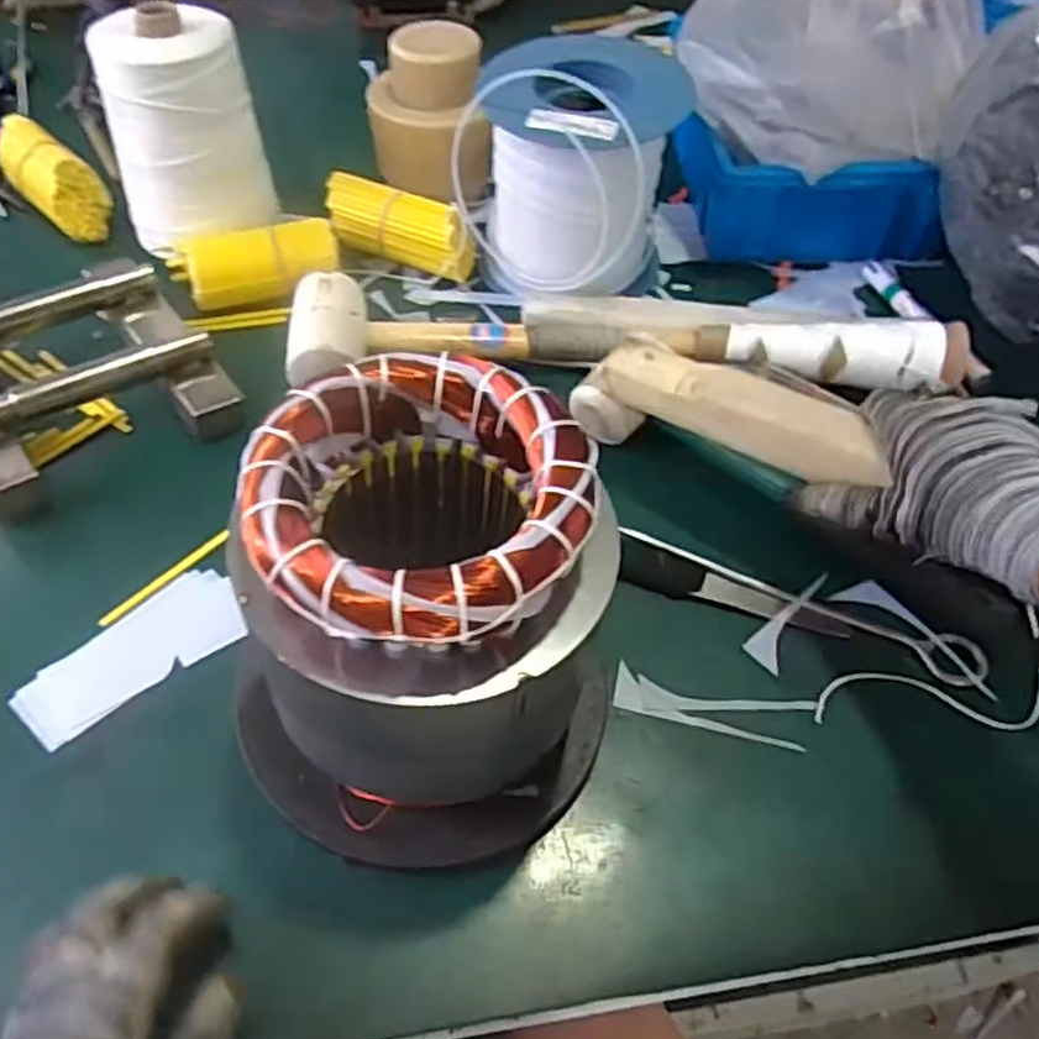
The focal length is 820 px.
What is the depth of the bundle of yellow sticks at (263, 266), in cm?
64.2
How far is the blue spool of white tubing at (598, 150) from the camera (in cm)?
62.3
